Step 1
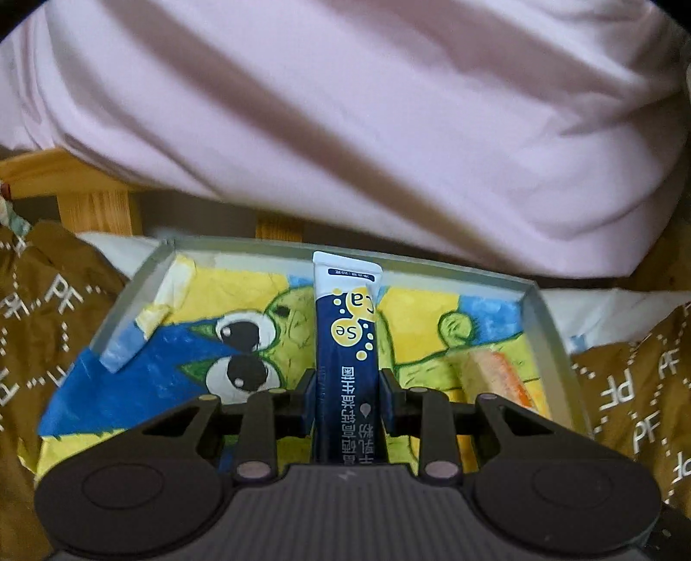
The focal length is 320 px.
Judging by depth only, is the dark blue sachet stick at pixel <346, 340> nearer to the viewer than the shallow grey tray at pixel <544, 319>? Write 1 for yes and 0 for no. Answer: 1
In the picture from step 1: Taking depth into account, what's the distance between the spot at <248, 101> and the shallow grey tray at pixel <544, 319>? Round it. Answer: ~0.30 m.
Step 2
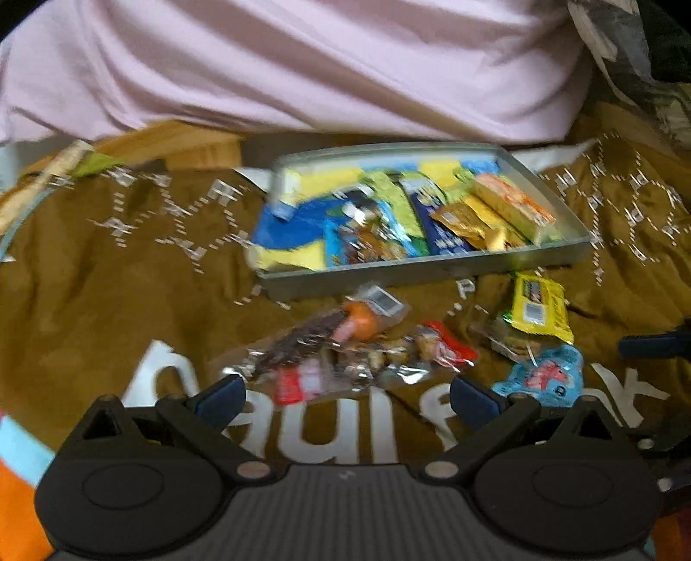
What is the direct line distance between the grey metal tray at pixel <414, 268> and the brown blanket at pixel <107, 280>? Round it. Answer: ~0.27 m.
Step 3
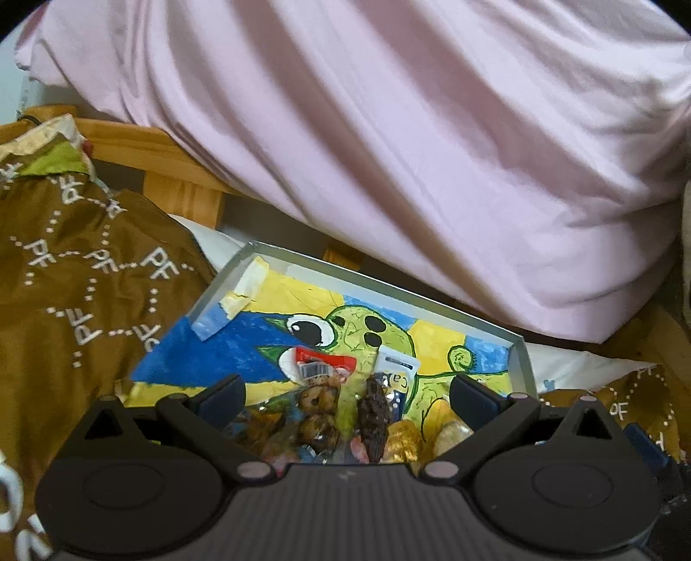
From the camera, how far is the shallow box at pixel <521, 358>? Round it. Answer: ~0.34 m.
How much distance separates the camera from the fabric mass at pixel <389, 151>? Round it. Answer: ~0.28 m.
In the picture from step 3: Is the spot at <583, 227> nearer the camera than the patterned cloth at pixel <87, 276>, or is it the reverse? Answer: The patterned cloth at pixel <87, 276>.
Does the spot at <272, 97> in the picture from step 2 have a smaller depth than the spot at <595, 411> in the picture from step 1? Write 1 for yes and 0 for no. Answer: 0
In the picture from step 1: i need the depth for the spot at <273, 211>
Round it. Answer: ~0.26 m.
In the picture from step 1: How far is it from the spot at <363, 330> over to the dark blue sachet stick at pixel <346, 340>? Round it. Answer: ~0.01 m.
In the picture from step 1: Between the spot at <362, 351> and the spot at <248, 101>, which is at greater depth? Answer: The spot at <248, 101>.
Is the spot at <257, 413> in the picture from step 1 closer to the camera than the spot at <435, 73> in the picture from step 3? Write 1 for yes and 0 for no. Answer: 1
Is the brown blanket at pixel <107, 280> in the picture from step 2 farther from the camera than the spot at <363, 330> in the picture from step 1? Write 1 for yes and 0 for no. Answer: 1
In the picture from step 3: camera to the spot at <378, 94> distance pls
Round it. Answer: ~0.28 m.
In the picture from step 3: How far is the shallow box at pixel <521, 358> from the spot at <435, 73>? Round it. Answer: ~0.34 m.
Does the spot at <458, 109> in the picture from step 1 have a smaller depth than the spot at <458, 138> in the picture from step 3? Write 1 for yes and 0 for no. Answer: 1
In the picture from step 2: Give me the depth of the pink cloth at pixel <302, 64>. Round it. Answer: ~0.34 m.
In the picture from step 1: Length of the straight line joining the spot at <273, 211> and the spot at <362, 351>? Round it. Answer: ~0.17 m.
